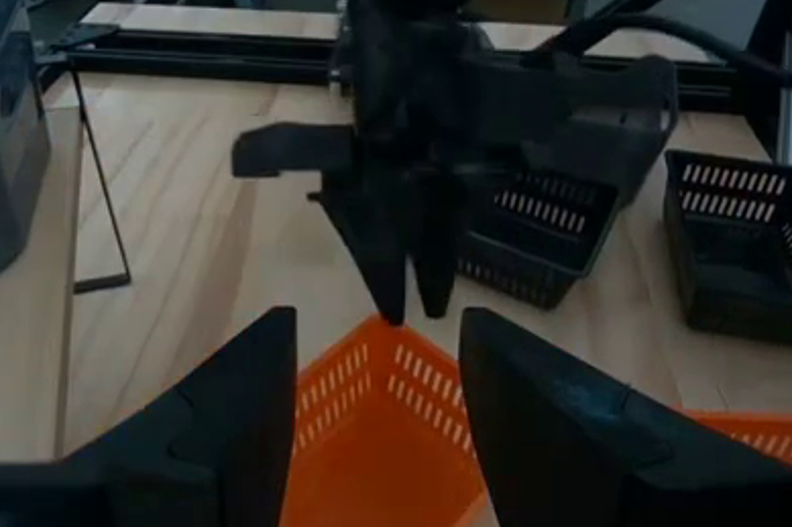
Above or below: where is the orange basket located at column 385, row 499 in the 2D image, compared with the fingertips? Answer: Below.
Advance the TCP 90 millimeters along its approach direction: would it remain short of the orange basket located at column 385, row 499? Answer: Yes.
